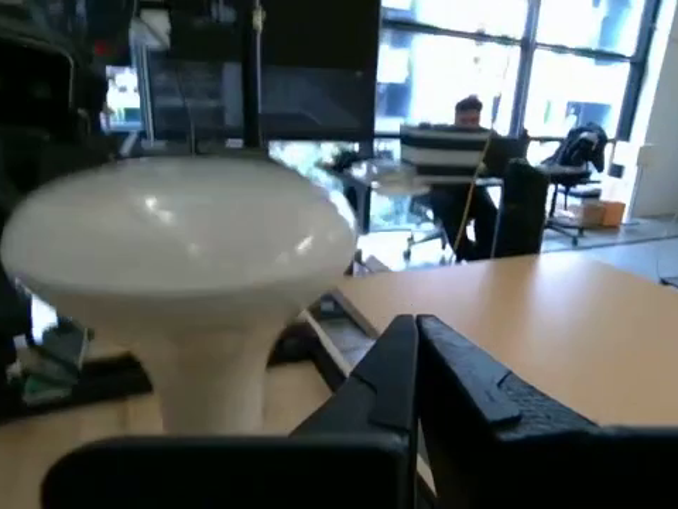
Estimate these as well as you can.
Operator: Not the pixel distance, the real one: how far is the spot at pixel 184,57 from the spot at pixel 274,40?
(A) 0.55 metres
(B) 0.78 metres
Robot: (A) 0.55 metres
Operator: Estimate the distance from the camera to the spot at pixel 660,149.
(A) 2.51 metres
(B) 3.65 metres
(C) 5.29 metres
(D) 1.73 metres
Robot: (B) 3.65 metres
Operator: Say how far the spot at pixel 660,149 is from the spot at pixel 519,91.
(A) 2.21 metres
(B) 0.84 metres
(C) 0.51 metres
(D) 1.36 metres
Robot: (D) 1.36 metres
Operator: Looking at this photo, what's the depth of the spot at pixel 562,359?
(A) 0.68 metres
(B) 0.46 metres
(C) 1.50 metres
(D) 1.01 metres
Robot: (A) 0.68 metres
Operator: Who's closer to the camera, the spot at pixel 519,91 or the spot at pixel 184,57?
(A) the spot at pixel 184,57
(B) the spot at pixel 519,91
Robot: (A) the spot at pixel 184,57
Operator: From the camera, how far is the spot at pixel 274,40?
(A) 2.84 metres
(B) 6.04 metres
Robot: (A) 2.84 metres
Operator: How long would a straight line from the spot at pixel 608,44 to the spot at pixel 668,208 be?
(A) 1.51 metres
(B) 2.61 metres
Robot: (A) 1.51 metres
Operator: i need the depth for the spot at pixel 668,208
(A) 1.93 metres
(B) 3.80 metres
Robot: (B) 3.80 metres
